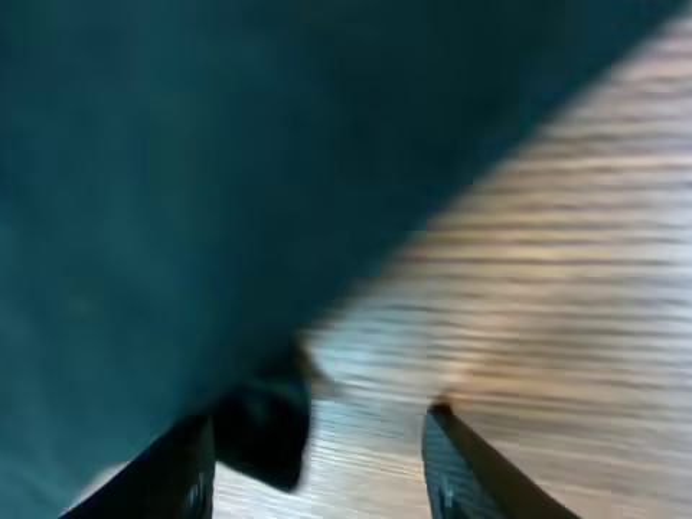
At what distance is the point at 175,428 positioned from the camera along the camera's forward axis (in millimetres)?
79

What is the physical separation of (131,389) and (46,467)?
7.2 cm

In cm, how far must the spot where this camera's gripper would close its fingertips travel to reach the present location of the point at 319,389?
0.9

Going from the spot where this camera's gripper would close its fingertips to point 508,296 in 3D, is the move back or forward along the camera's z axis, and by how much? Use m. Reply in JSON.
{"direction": "back", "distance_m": 0.021}

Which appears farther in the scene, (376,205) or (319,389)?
(319,389)

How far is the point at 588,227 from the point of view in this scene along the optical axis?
6.4 cm

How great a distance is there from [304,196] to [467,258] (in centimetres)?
2.7

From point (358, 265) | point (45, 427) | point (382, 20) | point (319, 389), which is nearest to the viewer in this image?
point (382, 20)

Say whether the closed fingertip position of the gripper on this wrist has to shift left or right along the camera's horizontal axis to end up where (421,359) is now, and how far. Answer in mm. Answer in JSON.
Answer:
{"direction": "right", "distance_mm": 17}

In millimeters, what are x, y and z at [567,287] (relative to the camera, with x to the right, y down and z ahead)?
(33, 4, 70)

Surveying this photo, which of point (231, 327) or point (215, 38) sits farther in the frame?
point (231, 327)

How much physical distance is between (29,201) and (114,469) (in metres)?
0.10

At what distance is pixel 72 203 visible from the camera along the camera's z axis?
0.279 feet

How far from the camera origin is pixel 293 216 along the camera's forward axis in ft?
0.25

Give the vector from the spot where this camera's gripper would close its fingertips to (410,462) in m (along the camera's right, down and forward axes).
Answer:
(0.018, 0.011, 0.011)

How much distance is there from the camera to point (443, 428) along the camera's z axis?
0.274 feet

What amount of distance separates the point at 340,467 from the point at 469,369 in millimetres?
50

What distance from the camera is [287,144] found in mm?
68

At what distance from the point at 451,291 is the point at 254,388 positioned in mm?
51

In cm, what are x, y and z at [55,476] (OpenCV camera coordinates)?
(-10.0, 7.5, 15.7)

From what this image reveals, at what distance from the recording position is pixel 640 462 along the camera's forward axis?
8.7 cm

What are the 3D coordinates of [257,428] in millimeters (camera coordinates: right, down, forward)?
(-20, 39, 106)

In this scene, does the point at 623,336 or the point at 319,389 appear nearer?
the point at 623,336

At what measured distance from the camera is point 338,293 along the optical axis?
0.271ft

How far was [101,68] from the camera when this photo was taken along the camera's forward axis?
0.07m

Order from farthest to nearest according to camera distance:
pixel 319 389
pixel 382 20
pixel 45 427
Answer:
pixel 45 427
pixel 319 389
pixel 382 20

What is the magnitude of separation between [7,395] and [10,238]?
66 mm
